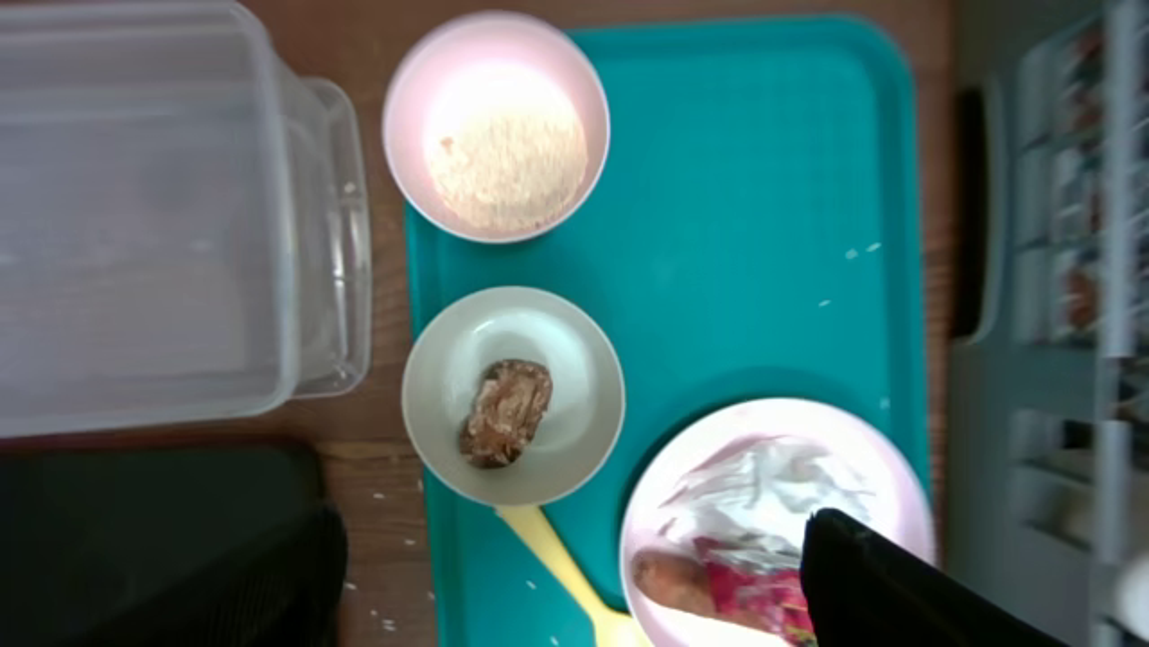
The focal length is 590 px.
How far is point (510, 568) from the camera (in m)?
0.363
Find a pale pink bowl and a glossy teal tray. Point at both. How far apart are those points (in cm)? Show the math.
Pale pink bowl: at (492, 38), depth ≈ 31.3 cm
Glossy teal tray: at (736, 254), depth ≈ 35.7 cm
Offset across the image ≈ 18.1 cm
Depth offset = 35.7 - 31.3 = 4.4 cm
Total distance = √(offset across the image² + depth offset²) = √(18.1² + 4.4²) = 18.6 cm
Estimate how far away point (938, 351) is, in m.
0.363
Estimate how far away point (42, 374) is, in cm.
35.7
